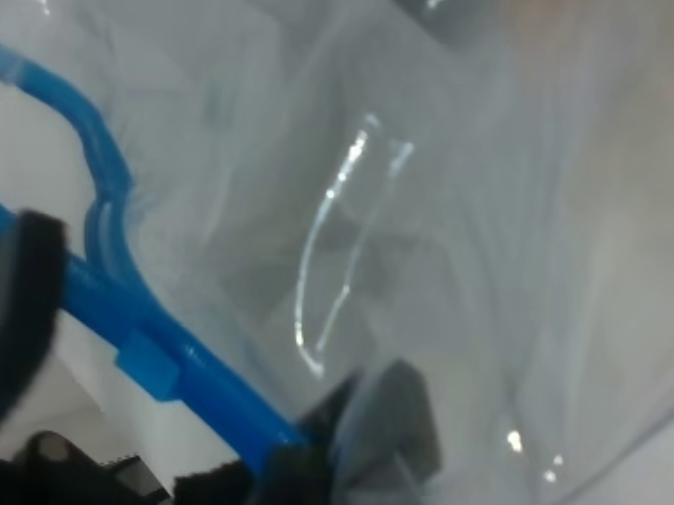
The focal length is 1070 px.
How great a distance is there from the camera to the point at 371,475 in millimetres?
107

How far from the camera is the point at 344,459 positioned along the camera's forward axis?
110 mm

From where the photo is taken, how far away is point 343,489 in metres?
0.104

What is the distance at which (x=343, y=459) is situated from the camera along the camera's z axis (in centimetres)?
11.0
